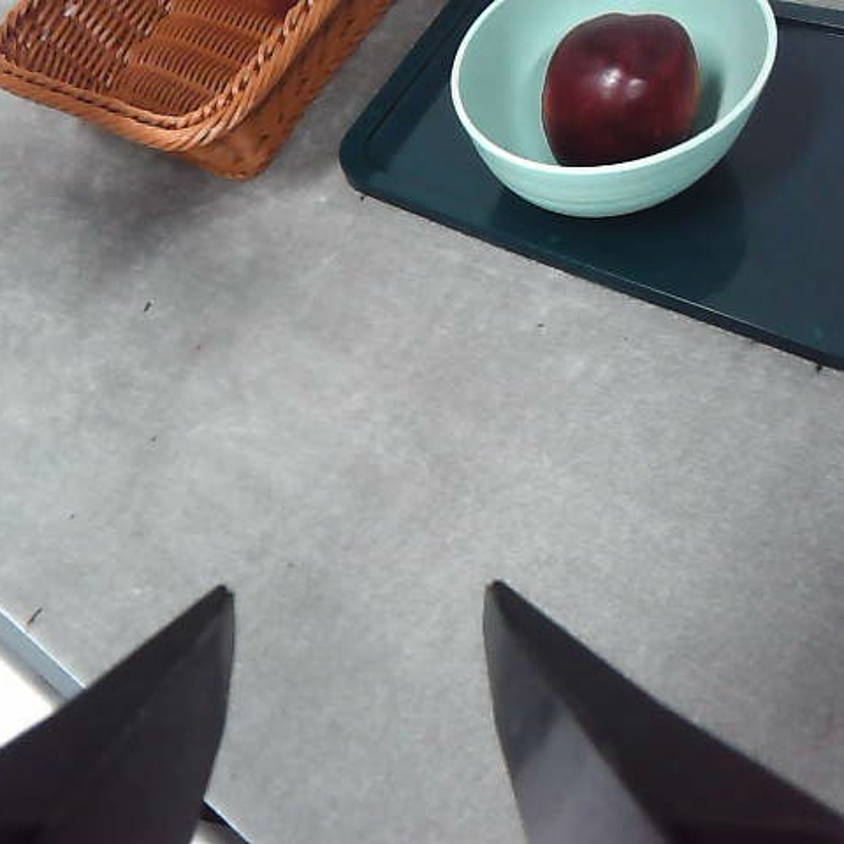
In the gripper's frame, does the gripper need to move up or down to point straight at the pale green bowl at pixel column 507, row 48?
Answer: Up
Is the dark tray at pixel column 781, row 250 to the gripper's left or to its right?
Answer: Right
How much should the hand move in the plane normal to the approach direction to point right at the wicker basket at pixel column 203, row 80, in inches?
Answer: 3.4 in left / 3.5 in up
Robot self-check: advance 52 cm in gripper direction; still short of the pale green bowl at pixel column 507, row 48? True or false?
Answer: False
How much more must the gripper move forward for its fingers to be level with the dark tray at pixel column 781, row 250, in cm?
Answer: About 21.1 cm
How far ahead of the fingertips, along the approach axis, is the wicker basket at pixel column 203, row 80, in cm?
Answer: About 39.1 cm
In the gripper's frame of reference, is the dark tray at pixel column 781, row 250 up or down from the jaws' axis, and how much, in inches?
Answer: 0.8 in up
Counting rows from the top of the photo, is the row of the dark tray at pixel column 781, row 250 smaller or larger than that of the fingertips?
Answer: Smaller
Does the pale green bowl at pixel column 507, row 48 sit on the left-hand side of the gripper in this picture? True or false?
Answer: False
